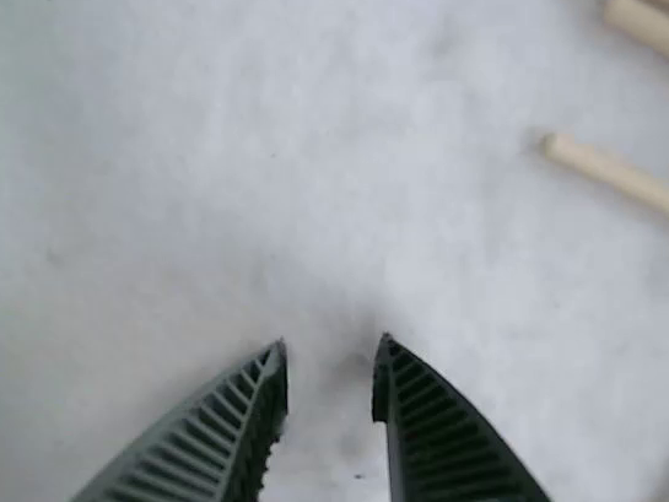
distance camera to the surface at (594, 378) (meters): 0.123
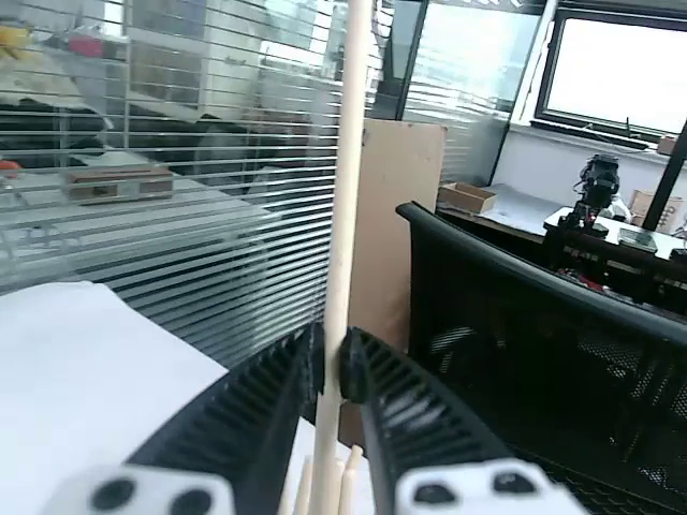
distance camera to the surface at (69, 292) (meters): 0.597
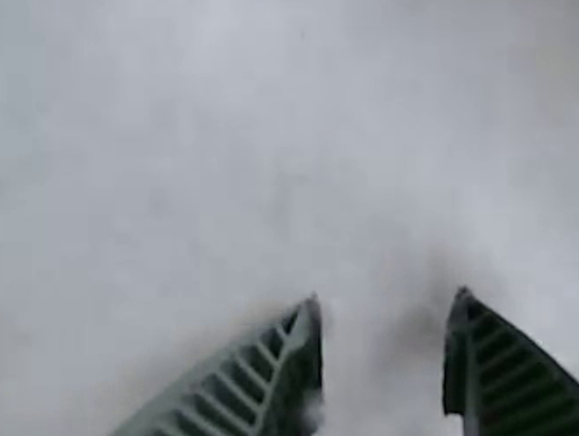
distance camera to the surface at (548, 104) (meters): 0.119
